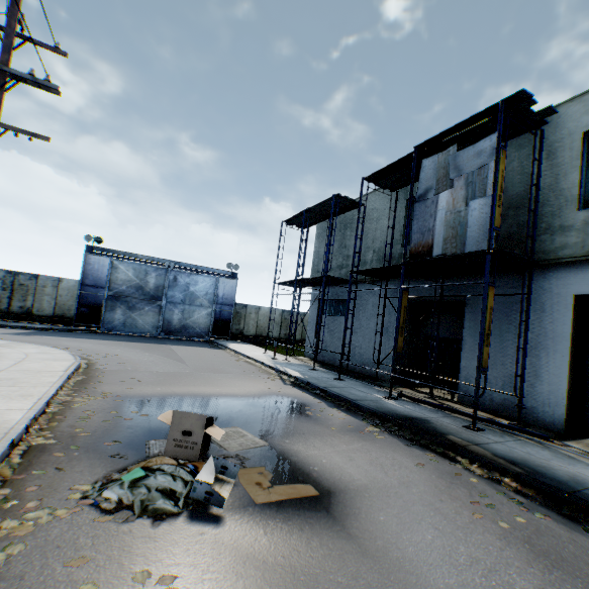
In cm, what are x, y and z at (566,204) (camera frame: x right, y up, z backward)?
(811, 266, -952)

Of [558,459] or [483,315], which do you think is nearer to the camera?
[558,459]

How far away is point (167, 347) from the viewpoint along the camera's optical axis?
65.3 feet

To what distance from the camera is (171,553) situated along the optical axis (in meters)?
3.07

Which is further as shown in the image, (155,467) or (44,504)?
(155,467)

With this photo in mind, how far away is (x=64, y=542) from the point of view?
3076mm

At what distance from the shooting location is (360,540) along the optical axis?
3.55 m

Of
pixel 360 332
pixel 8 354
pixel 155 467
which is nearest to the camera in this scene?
pixel 155 467

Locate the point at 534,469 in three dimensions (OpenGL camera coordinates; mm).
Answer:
(4476, -3260, -5785)

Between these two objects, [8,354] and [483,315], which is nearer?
[483,315]

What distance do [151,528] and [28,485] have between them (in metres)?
1.80

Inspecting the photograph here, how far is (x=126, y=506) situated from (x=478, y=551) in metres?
4.10

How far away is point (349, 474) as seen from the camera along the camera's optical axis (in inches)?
204

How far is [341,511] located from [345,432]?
10.8 ft

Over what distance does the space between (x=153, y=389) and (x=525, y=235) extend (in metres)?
11.7

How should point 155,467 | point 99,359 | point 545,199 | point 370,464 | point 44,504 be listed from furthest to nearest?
point 99,359, point 545,199, point 370,464, point 155,467, point 44,504

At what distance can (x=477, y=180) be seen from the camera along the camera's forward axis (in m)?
9.37

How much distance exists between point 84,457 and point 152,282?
23339mm

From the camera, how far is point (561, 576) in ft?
10.8

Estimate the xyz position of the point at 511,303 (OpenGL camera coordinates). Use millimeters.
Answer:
(7255, -322, -10590)

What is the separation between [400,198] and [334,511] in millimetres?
14884

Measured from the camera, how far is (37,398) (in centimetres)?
666

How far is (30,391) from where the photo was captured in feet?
23.2
